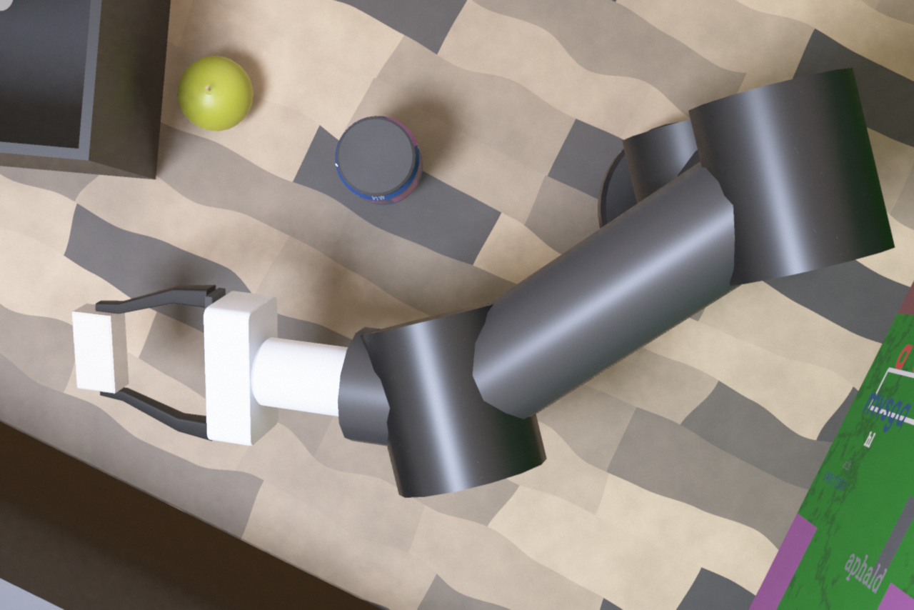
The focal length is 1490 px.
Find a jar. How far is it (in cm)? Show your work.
Position in the image: (379, 160)
Edge pixels: (350, 190), (409, 131)
Span in the image = sqrt((409 - 350)^2 + (190 - 131)^2) = 83 px
Physical span: about 6.3 cm
Depth = focal length * physical span / span in the image = 1490 * 6.3 / 83 = 113.1 cm
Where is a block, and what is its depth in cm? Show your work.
Position in the image: (100, 349)
Edge pixels: (98, 311), (103, 390)
Span in the image = sqrt((103 - 98)^2 + (390 - 311)^2) = 79 px
Physical span: about 6.1 cm
Depth = focal length * physical span / span in the image = 1490 * 6.1 / 79 = 115.1 cm
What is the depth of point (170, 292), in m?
1.067
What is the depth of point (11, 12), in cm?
123.8
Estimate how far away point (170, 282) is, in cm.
124.5
